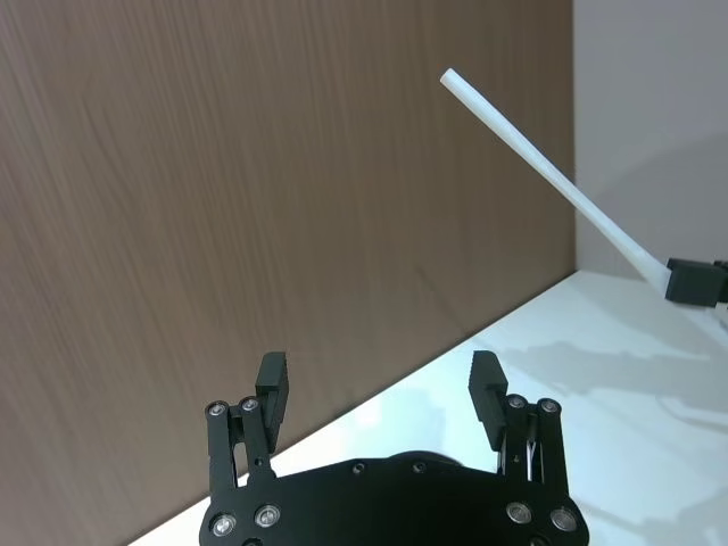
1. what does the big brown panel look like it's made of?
wood or wood-look laminate
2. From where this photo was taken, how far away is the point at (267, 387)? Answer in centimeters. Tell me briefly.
The point at (267, 387) lies at roughly 16.5 centimetres from the camera.
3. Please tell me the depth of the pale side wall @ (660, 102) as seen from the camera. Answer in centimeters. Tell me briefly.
The pale side wall @ (660, 102) is at a depth of 61.5 centimetres.
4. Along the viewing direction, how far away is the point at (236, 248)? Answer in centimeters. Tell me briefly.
Looking through the camera, the point at (236, 248) is about 41.5 centimetres away.
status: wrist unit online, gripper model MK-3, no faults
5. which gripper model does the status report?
the status says the gripper model is MK-3.
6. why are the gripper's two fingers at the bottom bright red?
they aren't red, both fingers are black.
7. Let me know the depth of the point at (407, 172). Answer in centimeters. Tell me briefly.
The camera is separated from the point at (407, 172) by 52.7 centimetres.
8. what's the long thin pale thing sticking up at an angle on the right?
it's a white stick or tube, with a black gripper tip at its lower end.
